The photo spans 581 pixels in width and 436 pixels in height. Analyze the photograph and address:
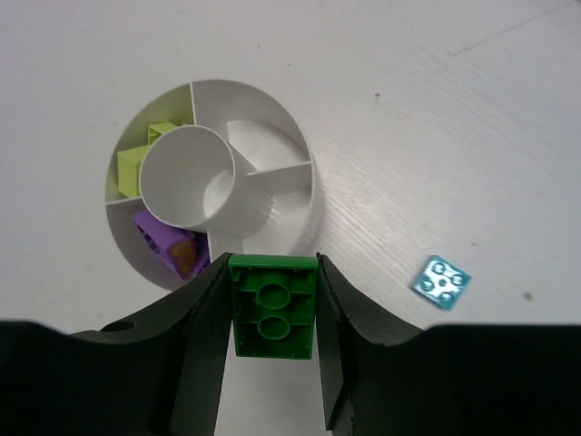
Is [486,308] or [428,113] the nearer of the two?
[486,308]

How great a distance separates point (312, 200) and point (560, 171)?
21.5 centimetres

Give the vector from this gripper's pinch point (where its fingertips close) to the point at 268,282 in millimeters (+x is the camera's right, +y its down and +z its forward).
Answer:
(-2, 6, -17)

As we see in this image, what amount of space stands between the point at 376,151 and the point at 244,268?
0.212 meters

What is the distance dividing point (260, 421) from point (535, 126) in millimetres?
337

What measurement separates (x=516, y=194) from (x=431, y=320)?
0.404 ft

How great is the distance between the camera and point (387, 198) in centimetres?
30.5

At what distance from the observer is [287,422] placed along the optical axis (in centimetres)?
29.7

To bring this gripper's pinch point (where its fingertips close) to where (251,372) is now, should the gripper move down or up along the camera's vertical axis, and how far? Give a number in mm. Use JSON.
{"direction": "down", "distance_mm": 113}

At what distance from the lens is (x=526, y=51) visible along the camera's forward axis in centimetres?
29.9

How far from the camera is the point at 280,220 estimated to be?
30.0cm

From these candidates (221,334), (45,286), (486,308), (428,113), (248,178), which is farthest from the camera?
(45,286)

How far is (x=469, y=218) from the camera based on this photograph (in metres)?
0.292

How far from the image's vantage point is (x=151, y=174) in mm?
220

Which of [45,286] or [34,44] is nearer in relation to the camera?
[45,286]

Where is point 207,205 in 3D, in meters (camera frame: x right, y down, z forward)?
(-0.055, -0.012, 0.235)

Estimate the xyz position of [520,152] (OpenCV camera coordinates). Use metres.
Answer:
(0.190, -0.059, 0.290)

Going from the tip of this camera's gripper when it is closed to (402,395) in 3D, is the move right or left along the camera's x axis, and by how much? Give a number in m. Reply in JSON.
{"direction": "right", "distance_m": 0.020}

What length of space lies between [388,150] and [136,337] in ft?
0.928

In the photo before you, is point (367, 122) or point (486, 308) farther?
point (367, 122)

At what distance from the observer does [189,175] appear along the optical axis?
238 millimetres

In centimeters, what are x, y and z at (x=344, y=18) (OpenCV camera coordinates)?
(5.0, -19.2, 33.1)

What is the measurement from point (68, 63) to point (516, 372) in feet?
1.555

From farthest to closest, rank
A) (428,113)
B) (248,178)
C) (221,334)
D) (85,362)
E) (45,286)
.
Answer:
(45,286)
(428,113)
(248,178)
(221,334)
(85,362)

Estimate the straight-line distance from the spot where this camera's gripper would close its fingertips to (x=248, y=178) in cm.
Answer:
9.0

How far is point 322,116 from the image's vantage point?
32.3cm

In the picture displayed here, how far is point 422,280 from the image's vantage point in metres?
0.275
